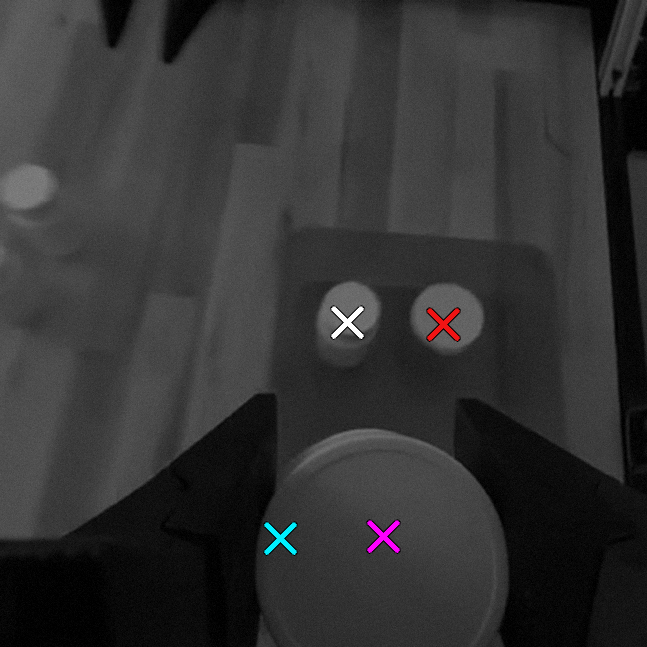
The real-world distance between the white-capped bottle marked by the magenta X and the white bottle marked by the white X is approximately 289 mm.
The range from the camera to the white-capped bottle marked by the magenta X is 79 mm.
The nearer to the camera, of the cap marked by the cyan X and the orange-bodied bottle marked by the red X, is the cap.
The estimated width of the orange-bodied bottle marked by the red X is 45 mm.
